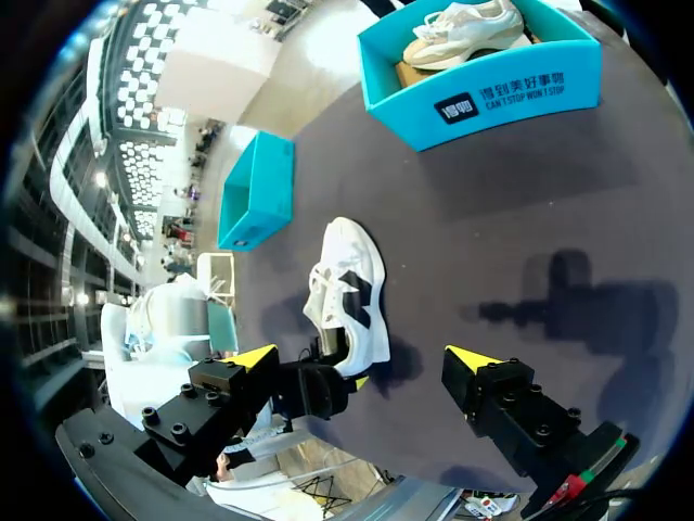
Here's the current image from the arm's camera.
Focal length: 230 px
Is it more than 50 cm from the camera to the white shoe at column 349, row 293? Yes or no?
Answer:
No.
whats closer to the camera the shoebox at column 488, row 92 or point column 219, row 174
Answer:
shoebox at column 488, row 92
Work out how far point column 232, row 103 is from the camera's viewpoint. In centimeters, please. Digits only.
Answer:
423.3
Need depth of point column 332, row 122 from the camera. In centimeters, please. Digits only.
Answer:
54.4
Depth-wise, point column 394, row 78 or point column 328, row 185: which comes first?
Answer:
point column 394, row 78
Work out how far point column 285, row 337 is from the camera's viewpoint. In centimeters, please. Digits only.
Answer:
63.3
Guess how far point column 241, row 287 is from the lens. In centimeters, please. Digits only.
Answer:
91.6
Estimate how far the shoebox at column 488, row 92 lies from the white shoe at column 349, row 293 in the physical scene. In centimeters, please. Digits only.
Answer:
36.6
